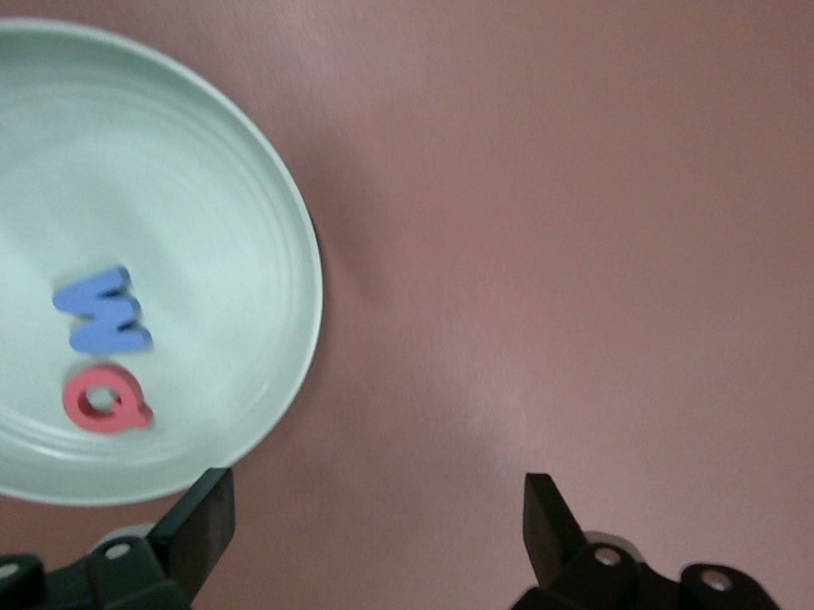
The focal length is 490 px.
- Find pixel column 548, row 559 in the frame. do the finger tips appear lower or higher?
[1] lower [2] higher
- 2
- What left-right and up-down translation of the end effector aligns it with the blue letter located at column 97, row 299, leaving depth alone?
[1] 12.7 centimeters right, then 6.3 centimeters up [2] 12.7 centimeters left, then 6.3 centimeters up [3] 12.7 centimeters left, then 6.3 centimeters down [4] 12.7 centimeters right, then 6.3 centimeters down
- 2
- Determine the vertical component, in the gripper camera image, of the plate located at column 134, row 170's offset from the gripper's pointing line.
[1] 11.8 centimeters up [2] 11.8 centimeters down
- 1
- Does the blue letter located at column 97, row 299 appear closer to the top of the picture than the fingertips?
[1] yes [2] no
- 1
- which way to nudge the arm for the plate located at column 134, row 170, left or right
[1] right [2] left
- 2
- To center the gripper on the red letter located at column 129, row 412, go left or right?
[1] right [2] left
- 2
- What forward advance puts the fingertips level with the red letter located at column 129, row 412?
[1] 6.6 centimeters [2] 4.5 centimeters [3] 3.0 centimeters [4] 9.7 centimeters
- 1
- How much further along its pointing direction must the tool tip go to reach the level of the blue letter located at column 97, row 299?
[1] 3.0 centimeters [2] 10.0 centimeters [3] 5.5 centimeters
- 3
